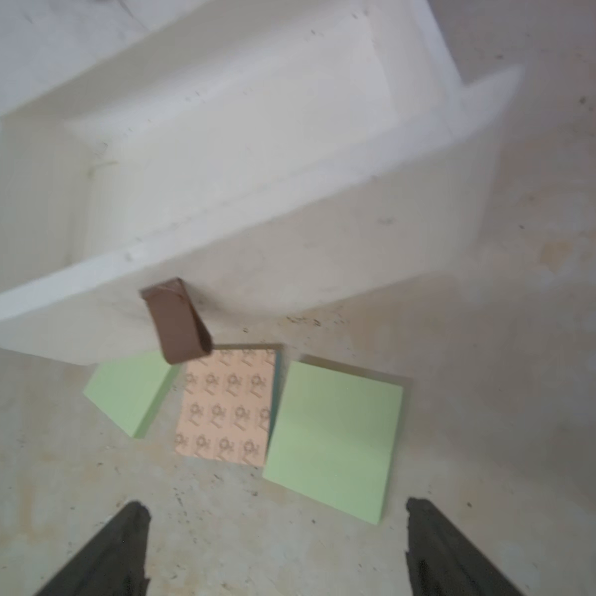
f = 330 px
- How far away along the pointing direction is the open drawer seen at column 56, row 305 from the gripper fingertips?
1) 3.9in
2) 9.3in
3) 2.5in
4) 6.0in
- 3) 2.5in
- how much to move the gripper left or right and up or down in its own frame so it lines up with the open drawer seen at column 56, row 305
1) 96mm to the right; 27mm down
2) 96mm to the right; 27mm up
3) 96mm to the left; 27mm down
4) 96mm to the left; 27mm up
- 4) 96mm to the left; 27mm up
